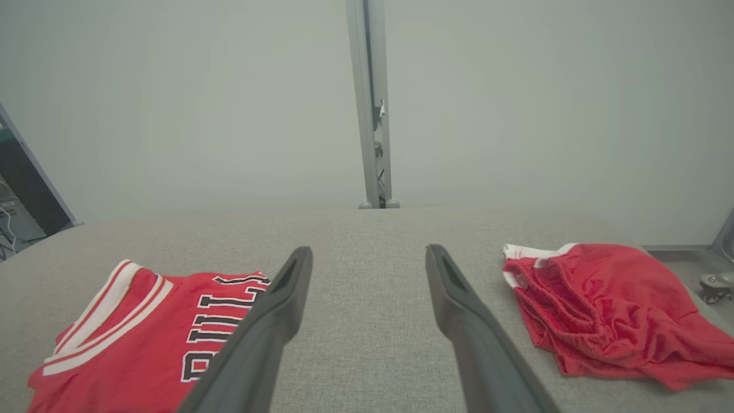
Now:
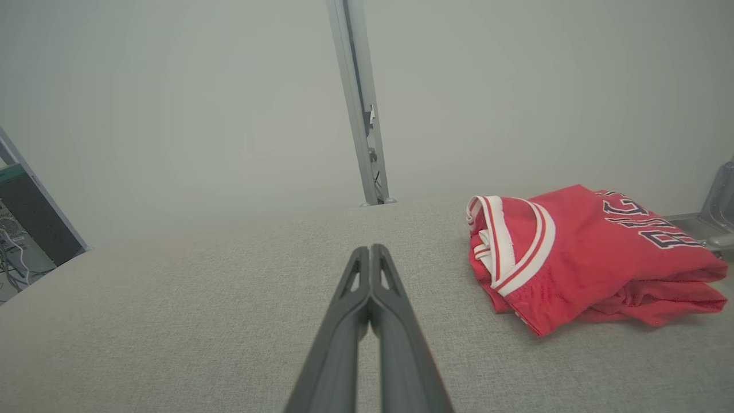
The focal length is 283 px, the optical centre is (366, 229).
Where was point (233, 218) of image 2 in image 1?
[227, 205]
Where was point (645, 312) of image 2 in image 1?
[668, 375]
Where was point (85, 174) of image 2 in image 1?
[76, 146]
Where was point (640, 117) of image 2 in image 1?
[662, 140]
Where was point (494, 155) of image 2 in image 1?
[505, 165]
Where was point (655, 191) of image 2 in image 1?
[667, 218]
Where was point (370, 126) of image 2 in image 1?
[379, 121]
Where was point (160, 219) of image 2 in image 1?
[151, 199]
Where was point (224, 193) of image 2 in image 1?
[219, 178]
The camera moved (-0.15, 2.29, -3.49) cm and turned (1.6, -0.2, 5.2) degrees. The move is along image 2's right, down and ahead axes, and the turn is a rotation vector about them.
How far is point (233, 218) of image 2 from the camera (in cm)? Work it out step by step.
In image 1: (227, 205)
Lens distortion: small
With the camera's turn undone = (227, 205) rotated by (-1.6, 0.2, -5.2) degrees = (227, 226)
Shift in y = 226 - 218 = 8 px, too small to triangulate
Depth ≈ 85.8 cm
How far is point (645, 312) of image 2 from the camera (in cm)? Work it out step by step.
In image 1: (668, 375)
Lens distortion: too large to triangulate
Depth ≈ 22.7 cm
